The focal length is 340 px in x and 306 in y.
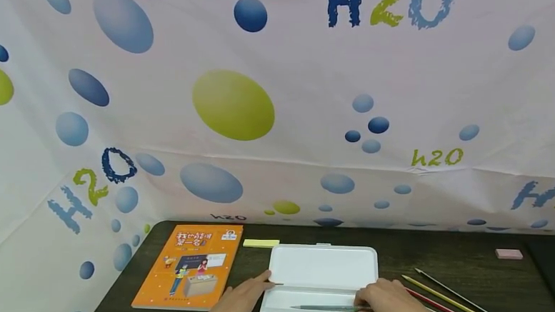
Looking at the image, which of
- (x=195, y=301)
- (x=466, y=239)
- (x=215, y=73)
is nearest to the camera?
(x=215, y=73)

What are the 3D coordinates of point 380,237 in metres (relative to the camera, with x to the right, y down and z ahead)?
(0.221, 0.192, 0.689)

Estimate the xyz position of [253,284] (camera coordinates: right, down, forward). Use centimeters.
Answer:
(-4.2, 24.4, 55.9)

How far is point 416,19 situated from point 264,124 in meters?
0.25

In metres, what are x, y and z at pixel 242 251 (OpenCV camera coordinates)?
(-0.072, 0.222, 0.691)

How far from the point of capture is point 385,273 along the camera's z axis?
602mm

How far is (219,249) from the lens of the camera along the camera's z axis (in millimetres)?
695

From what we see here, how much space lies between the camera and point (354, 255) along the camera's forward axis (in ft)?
1.98

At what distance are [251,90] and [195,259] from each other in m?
0.41

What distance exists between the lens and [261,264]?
0.66 metres

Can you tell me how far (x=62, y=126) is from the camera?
1.885ft

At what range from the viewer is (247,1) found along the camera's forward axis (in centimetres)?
39.9

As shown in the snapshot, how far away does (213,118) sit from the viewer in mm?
530

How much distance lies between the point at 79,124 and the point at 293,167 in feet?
1.21

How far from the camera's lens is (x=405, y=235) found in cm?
68.9

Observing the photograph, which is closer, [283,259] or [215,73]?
[215,73]

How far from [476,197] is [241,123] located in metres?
0.42

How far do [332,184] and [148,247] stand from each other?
436 mm

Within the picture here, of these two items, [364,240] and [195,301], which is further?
[364,240]

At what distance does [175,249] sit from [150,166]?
0.659 feet

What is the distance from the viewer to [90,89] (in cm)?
55.9

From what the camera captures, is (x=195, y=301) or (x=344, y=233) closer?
(x=195, y=301)

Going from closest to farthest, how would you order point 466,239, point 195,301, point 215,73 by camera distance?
point 215,73 → point 195,301 → point 466,239
